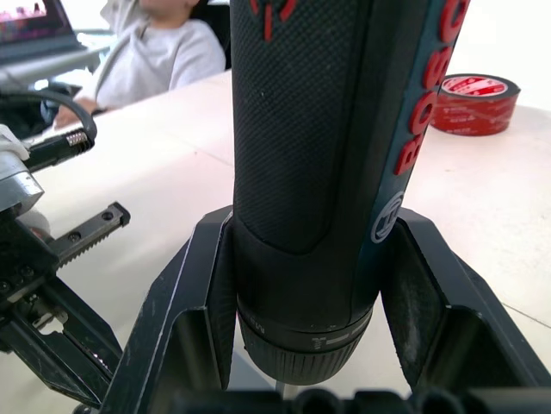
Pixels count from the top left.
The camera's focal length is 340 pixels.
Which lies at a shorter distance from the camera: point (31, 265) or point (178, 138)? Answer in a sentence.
Point (31, 265) is in front.

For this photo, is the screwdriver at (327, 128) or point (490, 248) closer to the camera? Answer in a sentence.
The screwdriver at (327, 128) is closest.

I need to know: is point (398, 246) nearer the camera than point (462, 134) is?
Yes.

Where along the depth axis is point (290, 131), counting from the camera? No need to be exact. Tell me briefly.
Somewhere near 2 inches.

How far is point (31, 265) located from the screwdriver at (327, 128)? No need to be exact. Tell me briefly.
approx 6 inches

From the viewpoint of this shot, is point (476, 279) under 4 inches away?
Yes.

